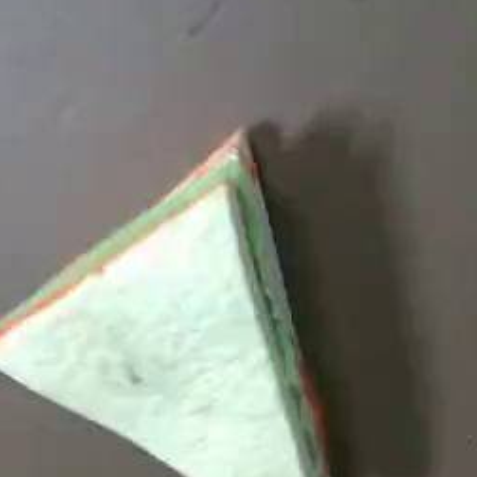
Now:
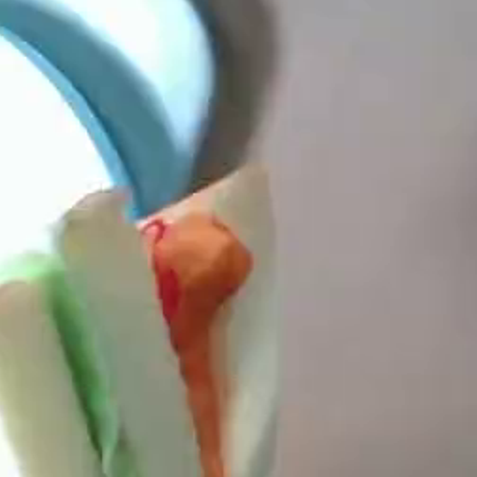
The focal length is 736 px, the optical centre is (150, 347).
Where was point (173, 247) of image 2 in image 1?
moved
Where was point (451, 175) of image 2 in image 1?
out of view
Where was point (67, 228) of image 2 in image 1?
moved
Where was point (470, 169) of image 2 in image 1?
out of view
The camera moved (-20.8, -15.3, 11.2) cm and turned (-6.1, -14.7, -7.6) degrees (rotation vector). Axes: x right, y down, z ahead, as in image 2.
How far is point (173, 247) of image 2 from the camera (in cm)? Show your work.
Match in image 1: it moved, so can't triangulate
Estimated depth ≈ 10.5 cm
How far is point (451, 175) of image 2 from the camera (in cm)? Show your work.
Match in image 1: out of view, so can't triangulate
Estimated depth ≈ 22.0 cm
